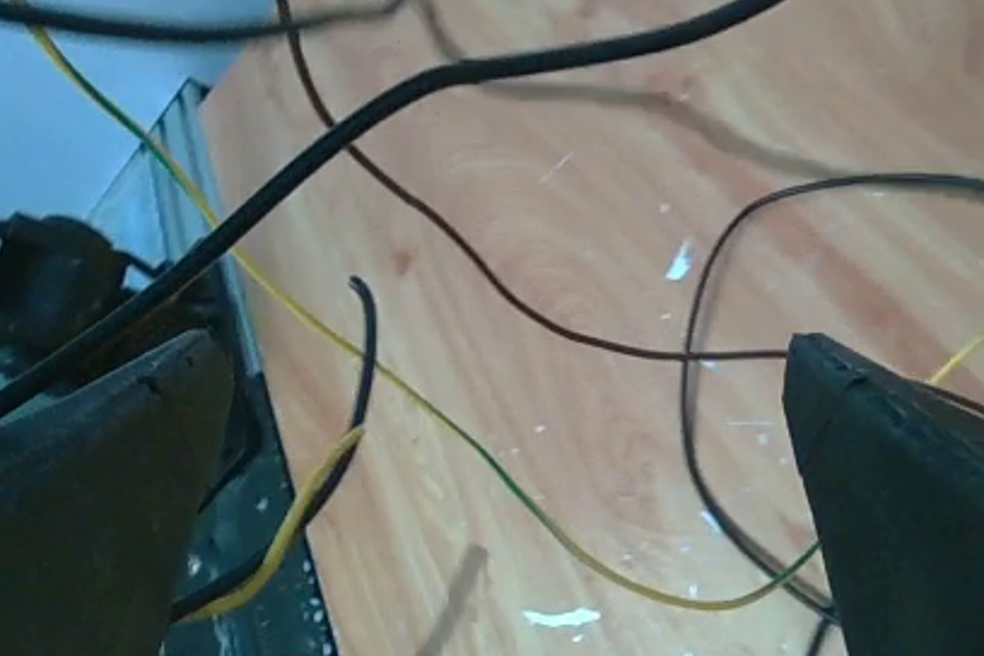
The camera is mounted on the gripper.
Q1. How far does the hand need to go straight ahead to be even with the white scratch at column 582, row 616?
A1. The approach-axis offset between the TCP and the white scratch at column 582, row 616 is 3.0 cm.

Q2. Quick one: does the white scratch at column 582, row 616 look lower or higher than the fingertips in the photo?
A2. In the photo, the white scratch at column 582, row 616 appears lower than the fingertips.

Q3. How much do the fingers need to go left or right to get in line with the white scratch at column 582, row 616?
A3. Measured left/right from the fingertips, the white scratch at column 582, row 616 sits 3.3 cm right.

